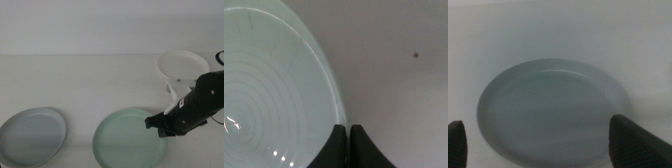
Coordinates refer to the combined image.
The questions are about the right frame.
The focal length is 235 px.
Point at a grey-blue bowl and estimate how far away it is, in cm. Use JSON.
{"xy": [553, 110], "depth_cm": 30.5}
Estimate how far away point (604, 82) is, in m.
0.34
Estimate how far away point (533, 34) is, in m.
0.47
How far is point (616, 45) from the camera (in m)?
0.43
